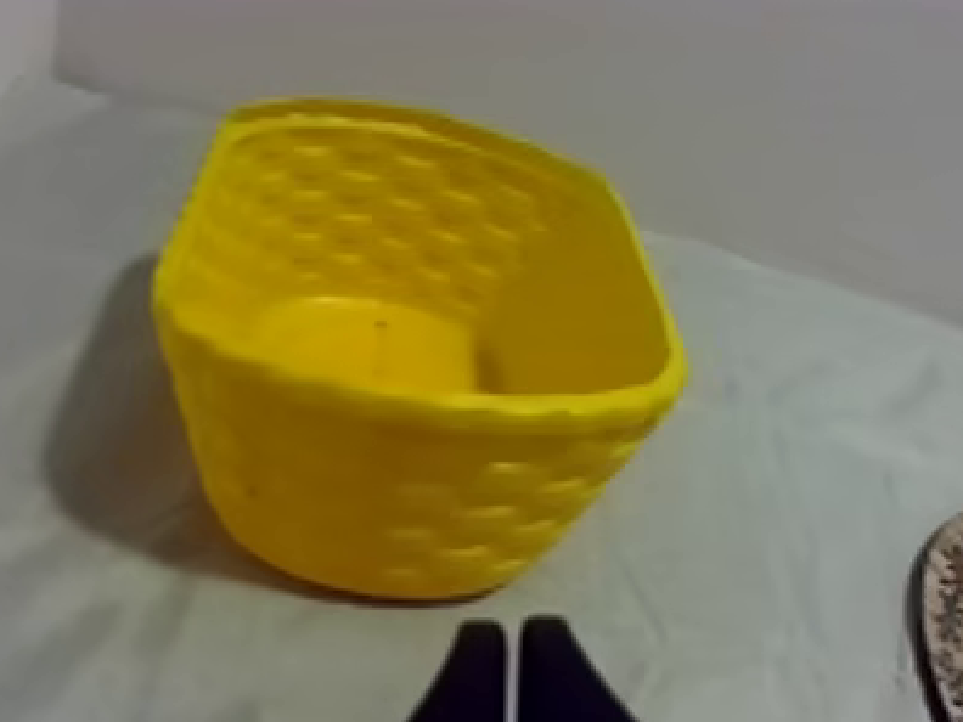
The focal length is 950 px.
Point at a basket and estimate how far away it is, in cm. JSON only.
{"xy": [424, 343], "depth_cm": 49.6}
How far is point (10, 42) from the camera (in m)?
0.56
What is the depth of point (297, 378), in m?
0.27
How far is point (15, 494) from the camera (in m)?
0.35
